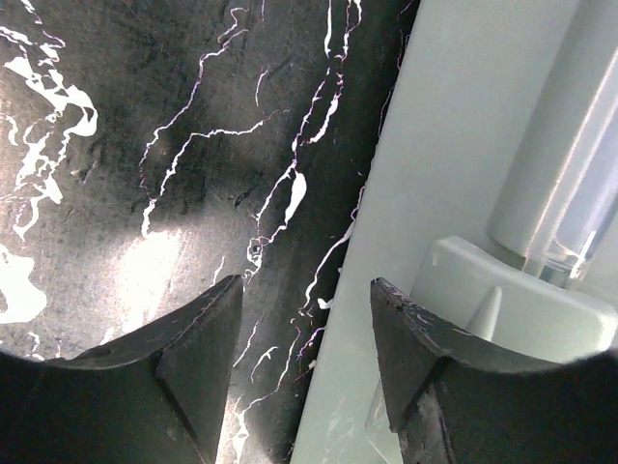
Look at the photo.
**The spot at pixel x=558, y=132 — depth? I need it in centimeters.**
About 10.6 cm.

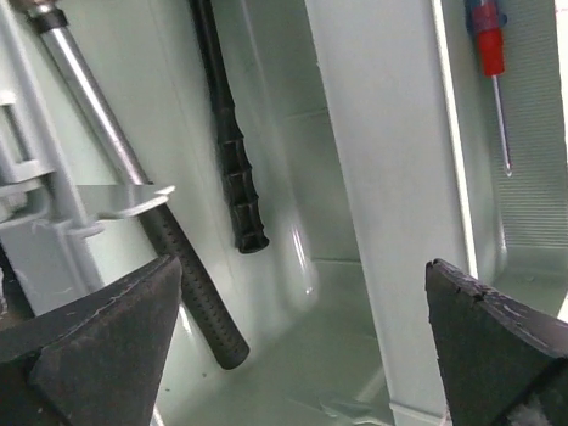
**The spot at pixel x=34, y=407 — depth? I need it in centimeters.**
About 7.2 cm.

